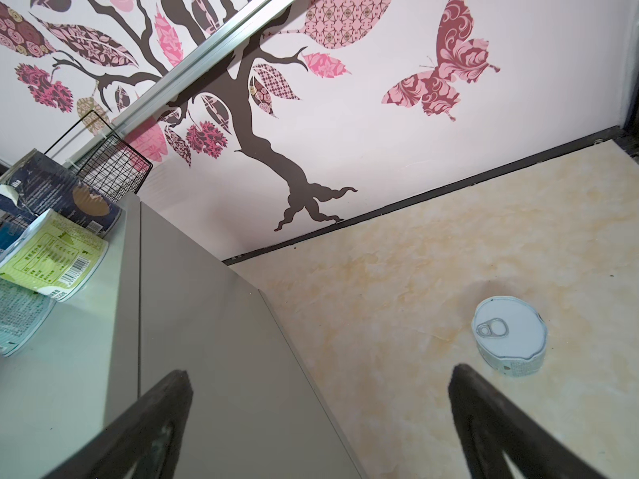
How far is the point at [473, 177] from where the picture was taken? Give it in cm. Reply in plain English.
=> Roughly 55.0 centimetres.
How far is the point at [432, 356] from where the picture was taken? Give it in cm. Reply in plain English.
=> Roughly 40.3 centimetres.
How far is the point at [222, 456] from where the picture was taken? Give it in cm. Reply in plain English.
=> Roughly 19.8 centimetres.
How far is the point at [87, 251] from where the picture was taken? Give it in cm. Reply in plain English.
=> Roughly 29.3 centimetres.
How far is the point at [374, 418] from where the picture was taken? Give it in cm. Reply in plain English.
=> Roughly 39.9 centimetres.
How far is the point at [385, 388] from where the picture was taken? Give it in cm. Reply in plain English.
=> Roughly 41.3 centimetres.
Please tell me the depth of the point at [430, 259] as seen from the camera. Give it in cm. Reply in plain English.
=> Estimated at 48.8 centimetres.
